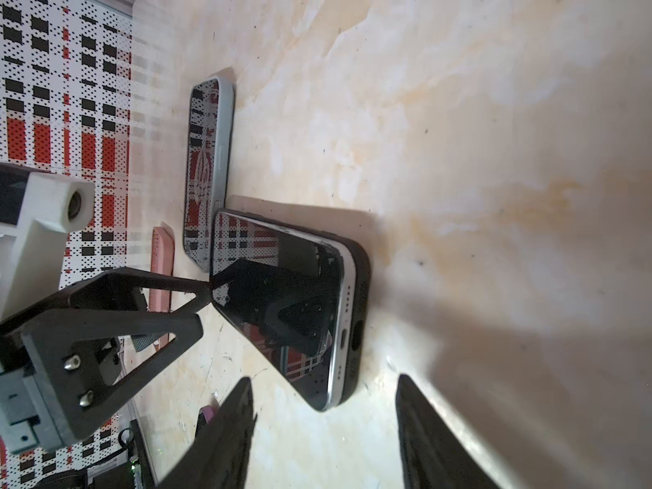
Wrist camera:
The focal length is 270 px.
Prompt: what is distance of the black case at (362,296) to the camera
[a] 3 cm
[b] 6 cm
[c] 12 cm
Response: c

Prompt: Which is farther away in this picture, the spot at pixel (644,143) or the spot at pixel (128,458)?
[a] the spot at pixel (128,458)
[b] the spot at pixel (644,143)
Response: a

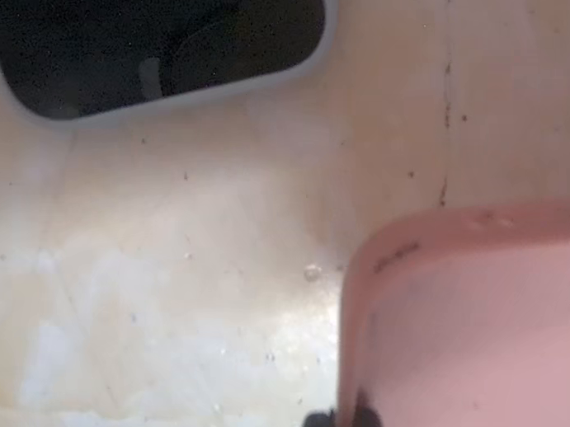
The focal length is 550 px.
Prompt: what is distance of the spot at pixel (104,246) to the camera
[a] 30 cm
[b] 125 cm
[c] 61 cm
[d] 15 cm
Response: d

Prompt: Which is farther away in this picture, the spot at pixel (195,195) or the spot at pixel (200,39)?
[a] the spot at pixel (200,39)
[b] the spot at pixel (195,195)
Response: b

